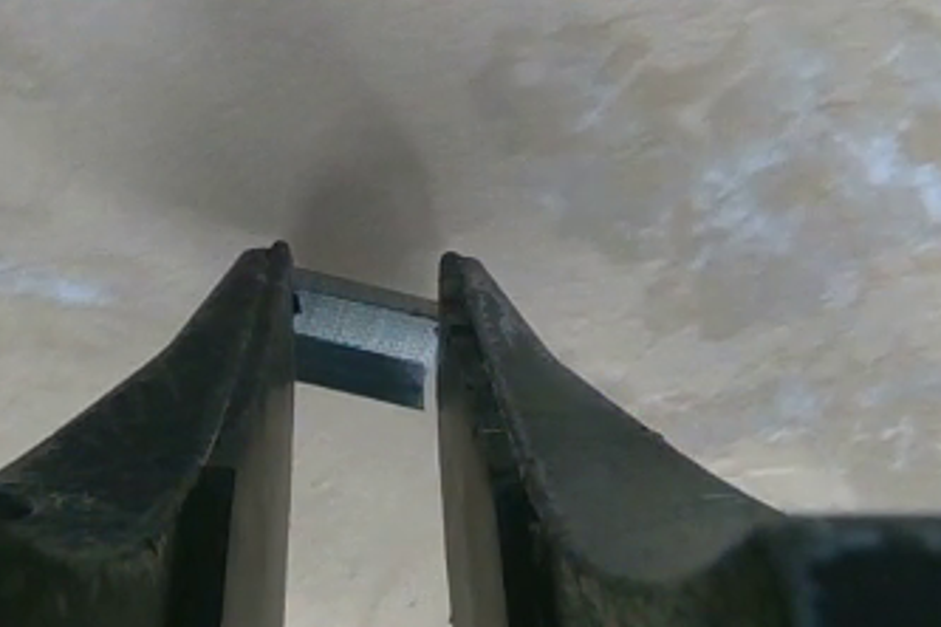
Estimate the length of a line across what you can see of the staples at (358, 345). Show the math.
Physical size ≈ 1.4 cm
Opposite edges: (347, 394), (372, 289)
Size in pixels = √((372 - 347)² + (394 - 289)²) = 108 px
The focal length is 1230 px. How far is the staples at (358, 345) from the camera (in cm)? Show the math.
Depth = focal length × physical size / size in pixels = 1230 × 1.4 / 108 = 15.9 cm
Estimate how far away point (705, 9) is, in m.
0.147
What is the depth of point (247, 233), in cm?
16.0
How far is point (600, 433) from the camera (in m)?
0.090
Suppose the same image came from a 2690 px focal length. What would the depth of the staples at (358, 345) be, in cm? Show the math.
Depth = focal length × physical size / size in pixels = 2690 × 1.4 / 108 = 34.9 cm
